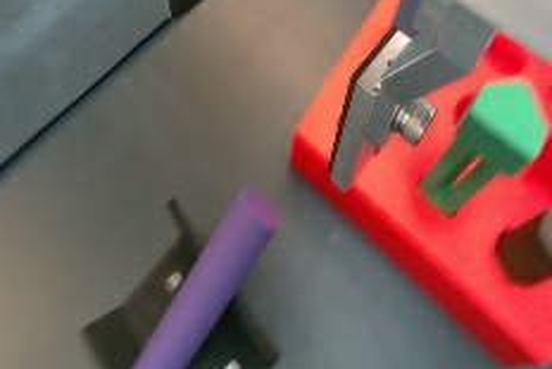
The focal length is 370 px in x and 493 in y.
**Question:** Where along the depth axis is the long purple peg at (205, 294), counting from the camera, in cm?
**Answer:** 25.5

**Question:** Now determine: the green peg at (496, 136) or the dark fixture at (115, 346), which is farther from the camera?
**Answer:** dark fixture

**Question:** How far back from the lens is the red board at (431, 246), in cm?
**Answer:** 29.8

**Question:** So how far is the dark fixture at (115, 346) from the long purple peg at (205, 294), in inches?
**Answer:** 4.1

